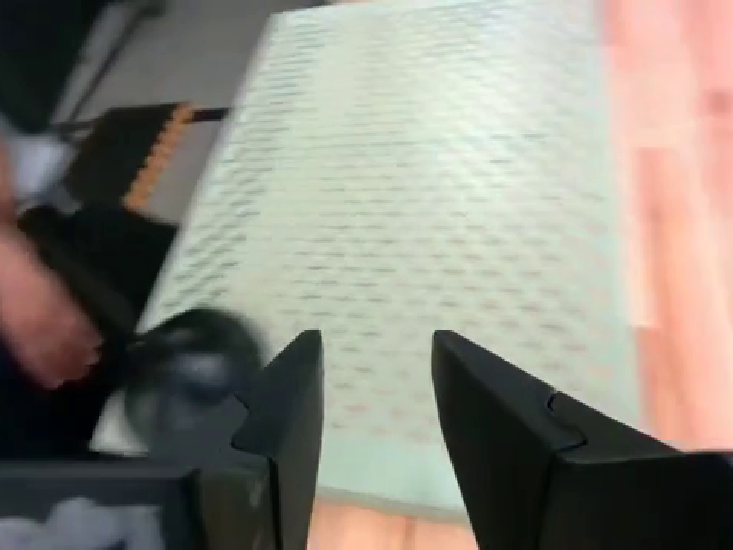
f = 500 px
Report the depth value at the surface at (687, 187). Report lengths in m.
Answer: 0.371 meters
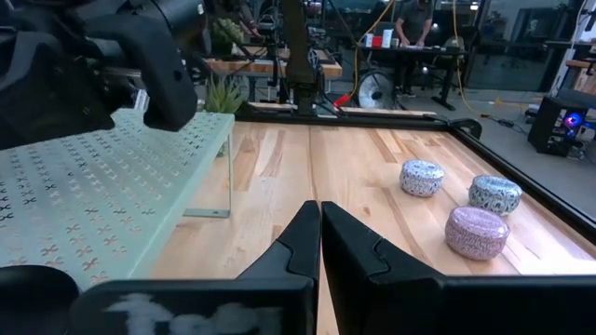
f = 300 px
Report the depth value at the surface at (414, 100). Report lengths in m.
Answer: 4.411 meters
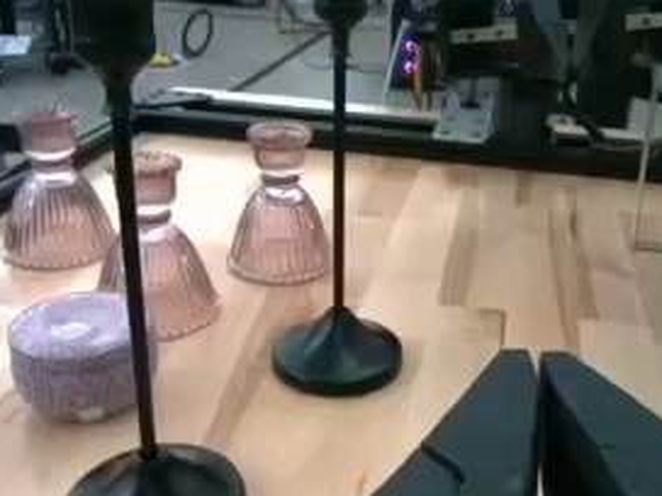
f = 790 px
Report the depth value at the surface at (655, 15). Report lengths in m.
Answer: 0.512 meters
